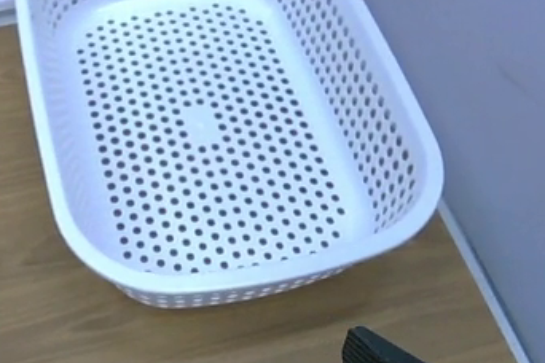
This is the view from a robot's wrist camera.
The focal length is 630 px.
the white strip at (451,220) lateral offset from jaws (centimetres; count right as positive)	21
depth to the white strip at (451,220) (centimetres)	48
